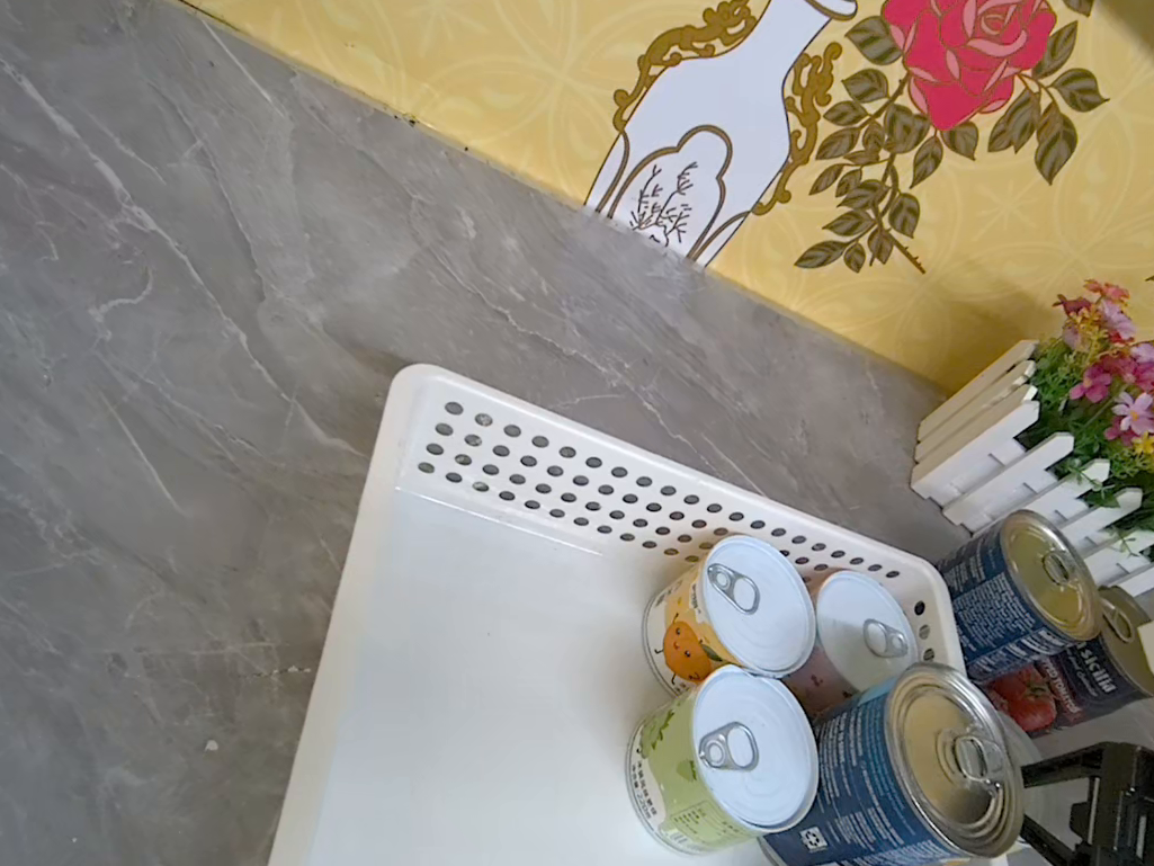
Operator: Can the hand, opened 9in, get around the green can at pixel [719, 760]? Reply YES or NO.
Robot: YES.
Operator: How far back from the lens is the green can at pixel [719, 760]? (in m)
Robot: 0.351m.
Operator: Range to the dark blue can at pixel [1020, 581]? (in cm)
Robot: 45.8cm.
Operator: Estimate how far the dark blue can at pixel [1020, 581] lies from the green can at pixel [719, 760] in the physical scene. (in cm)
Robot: 23.4cm.
